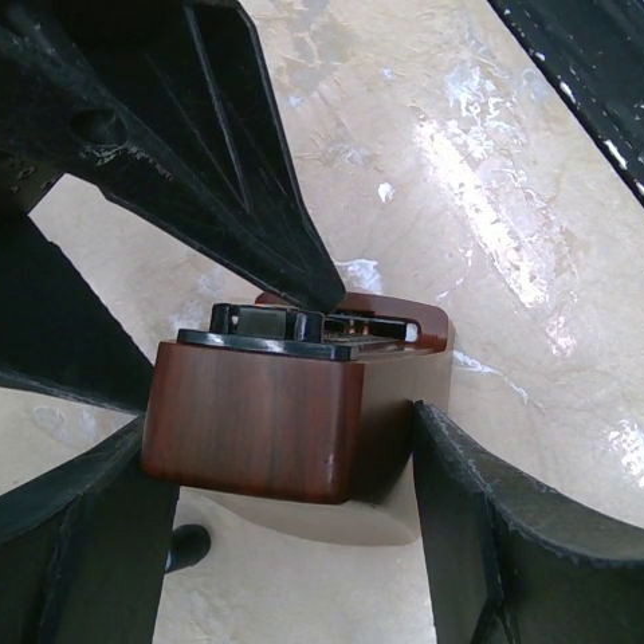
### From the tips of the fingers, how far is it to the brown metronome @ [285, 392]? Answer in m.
around 0.053 m

